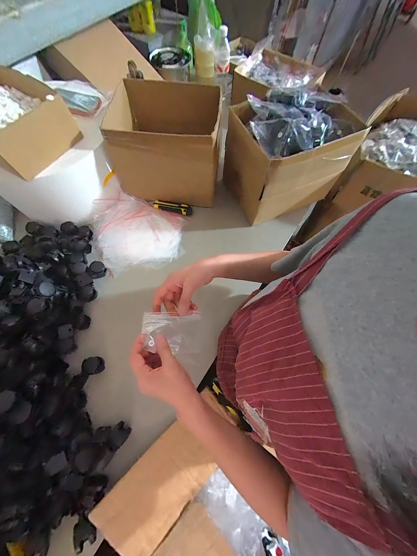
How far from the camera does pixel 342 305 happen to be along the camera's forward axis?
0.694ft

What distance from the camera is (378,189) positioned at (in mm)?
649

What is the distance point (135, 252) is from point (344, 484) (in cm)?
64.7

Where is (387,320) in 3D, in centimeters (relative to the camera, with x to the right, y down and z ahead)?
(16.2, 3.8, 17.9)

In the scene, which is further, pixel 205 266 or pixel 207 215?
pixel 207 215

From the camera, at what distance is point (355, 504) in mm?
167

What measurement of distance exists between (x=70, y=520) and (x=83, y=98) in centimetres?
107.0

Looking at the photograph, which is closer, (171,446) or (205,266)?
(205,266)

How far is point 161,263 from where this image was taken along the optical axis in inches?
25.11

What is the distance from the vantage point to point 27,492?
39.8cm

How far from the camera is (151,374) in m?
0.317

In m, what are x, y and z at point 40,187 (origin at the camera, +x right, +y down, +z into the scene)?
(-0.443, -0.237, 0.520)

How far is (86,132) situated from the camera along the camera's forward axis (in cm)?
59.3

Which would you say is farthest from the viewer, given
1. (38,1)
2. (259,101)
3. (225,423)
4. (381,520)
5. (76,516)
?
(38,1)

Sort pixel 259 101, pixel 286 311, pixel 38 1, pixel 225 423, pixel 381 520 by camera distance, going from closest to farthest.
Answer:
pixel 381 520 < pixel 286 311 < pixel 225 423 < pixel 259 101 < pixel 38 1

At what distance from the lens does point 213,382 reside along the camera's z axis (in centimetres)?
51.4

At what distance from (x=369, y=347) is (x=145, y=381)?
29.4 centimetres

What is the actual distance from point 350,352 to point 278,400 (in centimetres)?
10.2

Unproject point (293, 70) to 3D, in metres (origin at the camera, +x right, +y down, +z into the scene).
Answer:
(0.373, -0.908, 0.863)

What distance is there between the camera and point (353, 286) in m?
0.211

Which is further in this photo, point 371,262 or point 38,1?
point 38,1

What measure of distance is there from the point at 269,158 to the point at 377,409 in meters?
0.506

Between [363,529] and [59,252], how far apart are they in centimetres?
76.8
